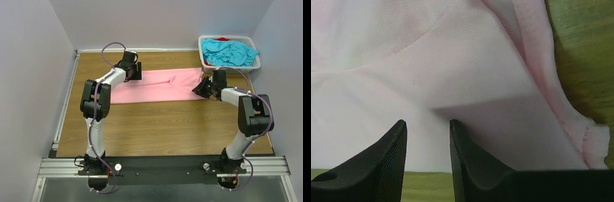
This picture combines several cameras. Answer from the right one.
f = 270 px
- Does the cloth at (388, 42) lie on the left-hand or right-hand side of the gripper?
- left
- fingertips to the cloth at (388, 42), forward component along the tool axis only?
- 4.9cm
